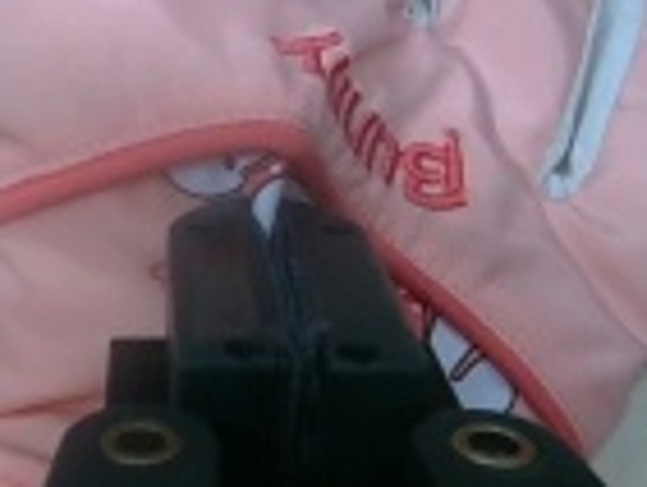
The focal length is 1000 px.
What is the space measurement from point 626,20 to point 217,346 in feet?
0.306

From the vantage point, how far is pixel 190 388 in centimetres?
7.7

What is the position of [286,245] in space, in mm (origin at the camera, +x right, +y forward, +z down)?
(-4, 100, 0)

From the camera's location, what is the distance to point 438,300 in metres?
0.117

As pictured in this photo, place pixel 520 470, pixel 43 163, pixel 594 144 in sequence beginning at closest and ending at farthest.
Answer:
pixel 520 470 < pixel 43 163 < pixel 594 144

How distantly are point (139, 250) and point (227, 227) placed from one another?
0.016 metres

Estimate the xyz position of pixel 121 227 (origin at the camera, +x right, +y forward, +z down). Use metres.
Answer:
(-0.024, 0.116, -0.002)

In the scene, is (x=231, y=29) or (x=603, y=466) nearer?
(x=231, y=29)

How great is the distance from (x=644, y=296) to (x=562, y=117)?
0.086 feet

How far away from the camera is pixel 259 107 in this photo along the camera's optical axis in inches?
4.50

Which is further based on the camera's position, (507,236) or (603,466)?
(603,466)

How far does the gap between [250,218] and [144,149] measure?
0.048 ft

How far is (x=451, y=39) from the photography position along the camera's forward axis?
0.459 ft

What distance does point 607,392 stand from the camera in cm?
12.6

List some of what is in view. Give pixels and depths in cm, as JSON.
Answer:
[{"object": "pink glove", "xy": [291, 130], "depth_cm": 11.3}]

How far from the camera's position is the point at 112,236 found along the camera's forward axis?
11.6 cm

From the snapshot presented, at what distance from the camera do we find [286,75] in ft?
0.386

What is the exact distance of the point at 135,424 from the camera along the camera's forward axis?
73mm
